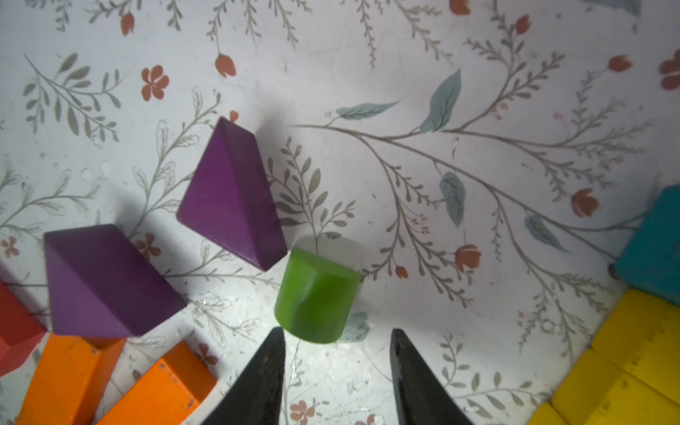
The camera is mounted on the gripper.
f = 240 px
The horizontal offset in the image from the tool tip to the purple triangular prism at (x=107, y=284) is 10.4 cm to the left.
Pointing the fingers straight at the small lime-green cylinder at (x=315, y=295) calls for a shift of 1.0 cm to the left and 1.4 cm up.
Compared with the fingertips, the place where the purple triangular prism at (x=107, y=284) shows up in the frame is higher.
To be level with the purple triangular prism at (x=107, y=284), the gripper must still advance 1.8 cm.
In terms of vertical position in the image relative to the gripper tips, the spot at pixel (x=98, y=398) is further down.
